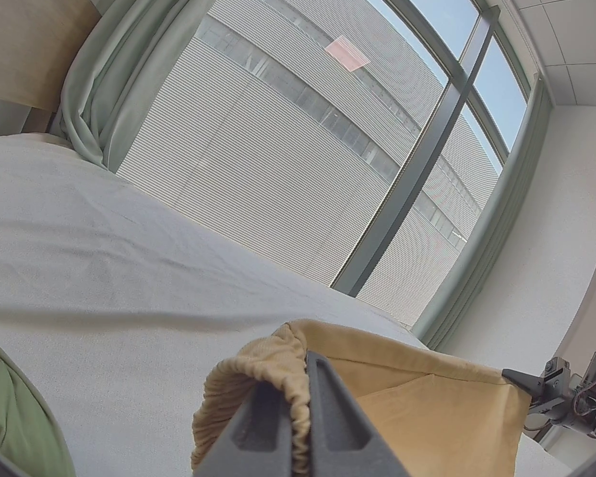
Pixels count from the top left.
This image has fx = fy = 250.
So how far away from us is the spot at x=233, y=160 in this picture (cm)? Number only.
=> 103.6
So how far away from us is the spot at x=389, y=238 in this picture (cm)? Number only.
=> 135.0
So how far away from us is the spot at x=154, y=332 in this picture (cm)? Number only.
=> 29.9
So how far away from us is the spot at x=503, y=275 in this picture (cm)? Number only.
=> 161.0
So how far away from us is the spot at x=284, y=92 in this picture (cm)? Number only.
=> 101.6
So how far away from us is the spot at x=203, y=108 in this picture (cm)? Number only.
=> 91.4
